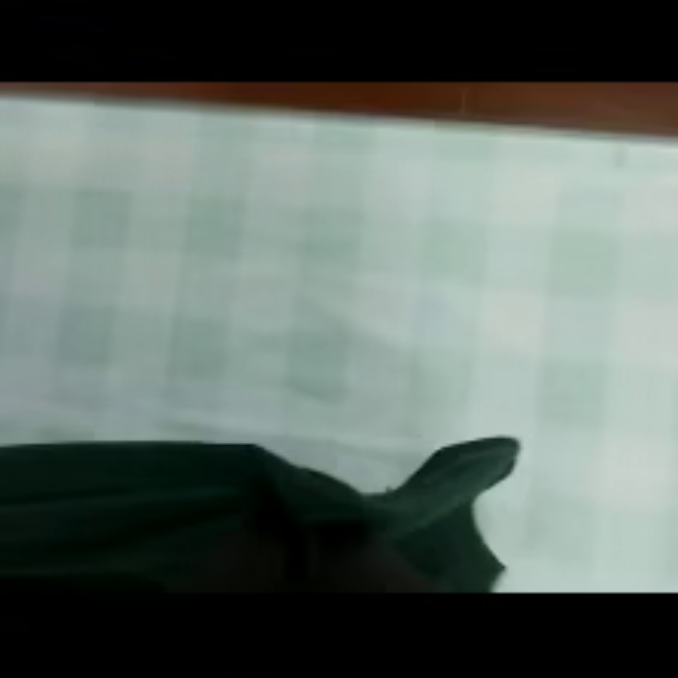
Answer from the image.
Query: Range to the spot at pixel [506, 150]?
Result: around 19.0 in
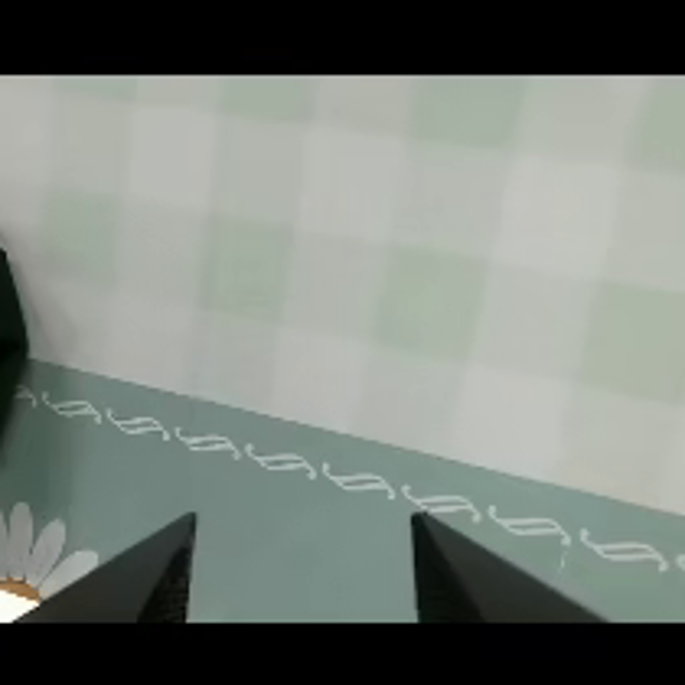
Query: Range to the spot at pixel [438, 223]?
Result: around 12.0 in
